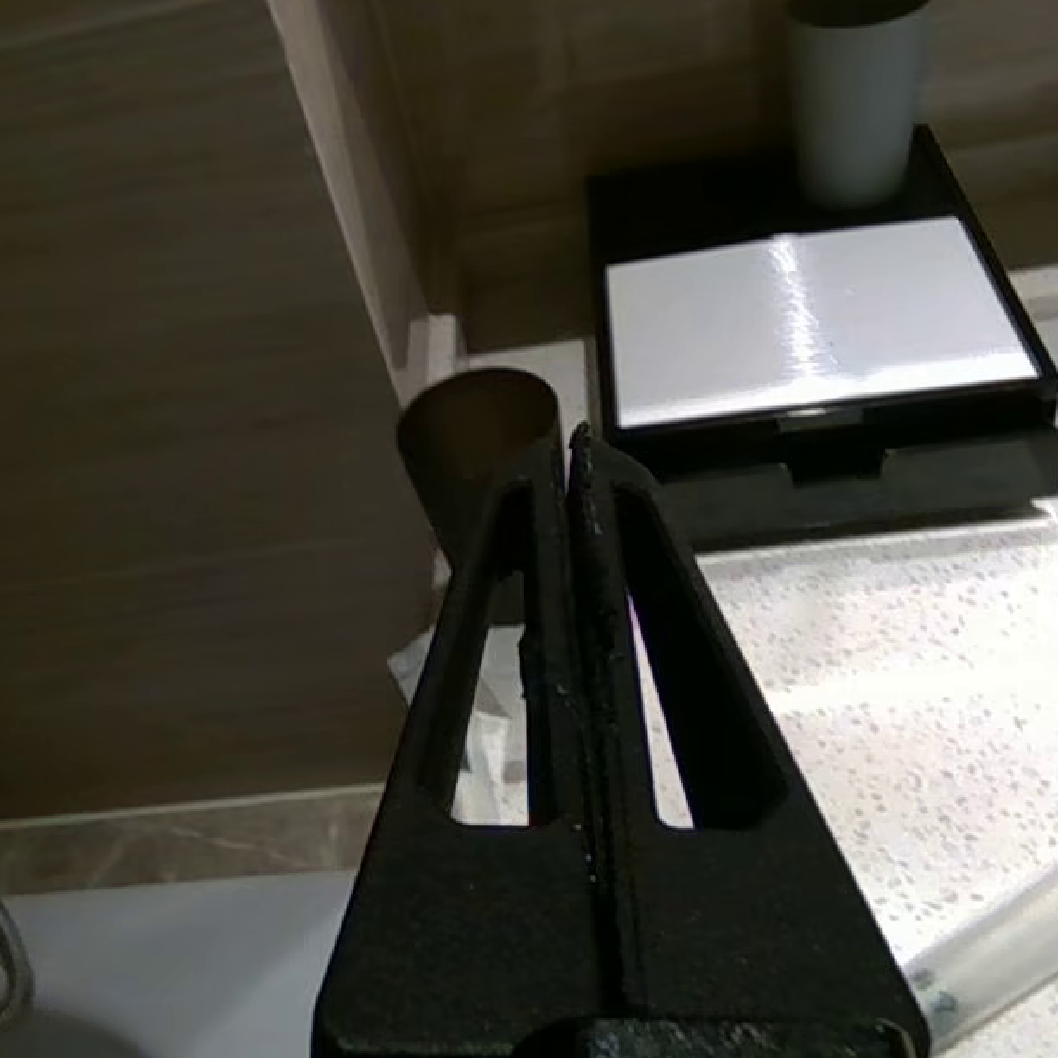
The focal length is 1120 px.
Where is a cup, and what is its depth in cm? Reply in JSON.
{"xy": [851, 12], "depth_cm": 61.8}
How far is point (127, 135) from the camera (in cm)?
46.6
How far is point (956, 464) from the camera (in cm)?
52.3
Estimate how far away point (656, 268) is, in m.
0.645
